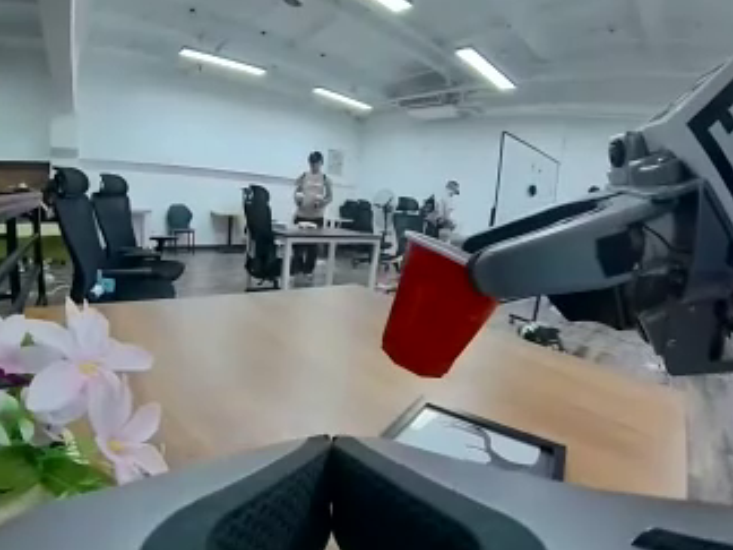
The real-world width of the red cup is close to 5.4 cm.
